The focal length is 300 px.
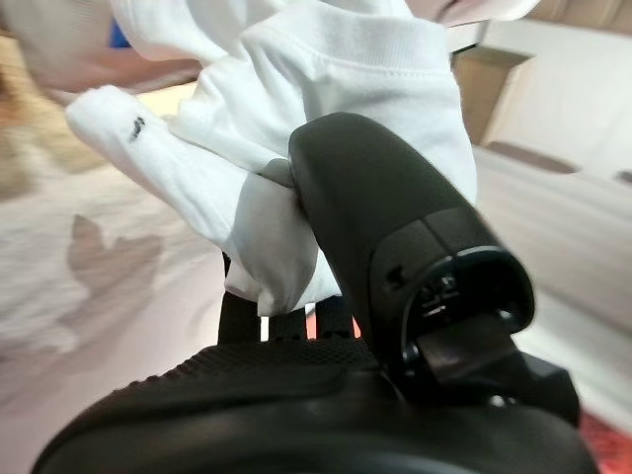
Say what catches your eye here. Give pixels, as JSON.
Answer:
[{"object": "white cloth", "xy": [326, 89]}]

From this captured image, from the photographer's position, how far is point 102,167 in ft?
2.536

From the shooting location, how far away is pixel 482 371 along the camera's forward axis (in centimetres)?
4.8
